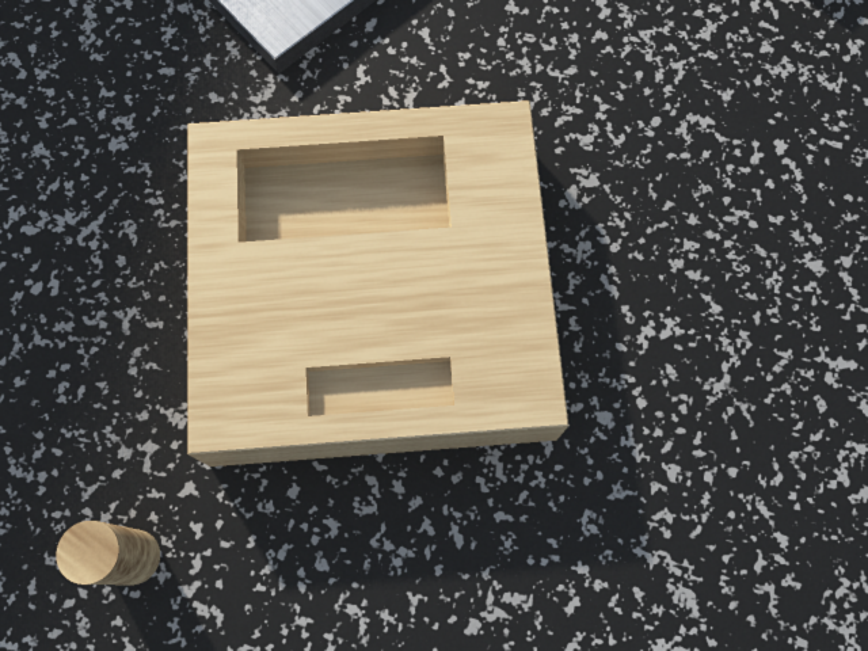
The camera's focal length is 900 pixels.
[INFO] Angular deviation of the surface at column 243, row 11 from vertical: 89 deg
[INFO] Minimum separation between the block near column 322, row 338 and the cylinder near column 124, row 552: 31 mm
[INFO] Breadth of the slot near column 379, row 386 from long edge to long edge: 17 mm
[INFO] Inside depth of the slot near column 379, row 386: 6 mm
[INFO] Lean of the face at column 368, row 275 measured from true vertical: 90 deg
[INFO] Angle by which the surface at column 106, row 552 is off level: 0 deg
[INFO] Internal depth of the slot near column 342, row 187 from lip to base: 15 mm
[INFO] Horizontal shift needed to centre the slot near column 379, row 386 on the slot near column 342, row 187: 75 mm
